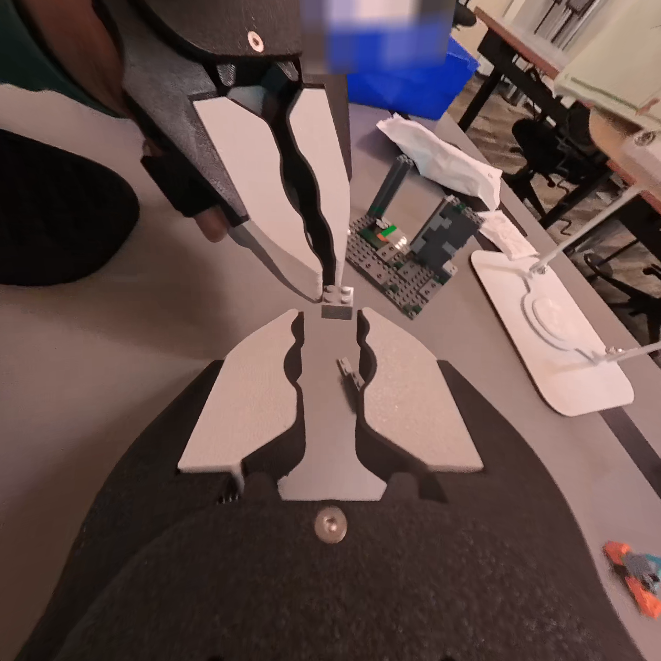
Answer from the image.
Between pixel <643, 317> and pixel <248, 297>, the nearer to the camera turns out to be pixel <248, 297>.
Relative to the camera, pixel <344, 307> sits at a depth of 14.0 centimeters.
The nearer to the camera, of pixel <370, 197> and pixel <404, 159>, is pixel <404, 159>.
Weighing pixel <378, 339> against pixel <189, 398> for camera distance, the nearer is pixel <189, 398>.
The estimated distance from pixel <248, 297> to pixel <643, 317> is 283.5 centimeters.
